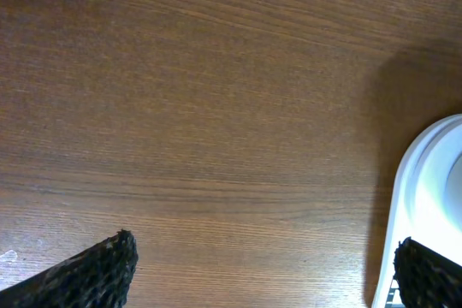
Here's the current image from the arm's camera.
> Would you say the scale at 417,218 is left or right of the gripper?
right
> With 55 millimetres more along my pointing direction, would I still be short of the scale at 417,218? (Y/N)
Y
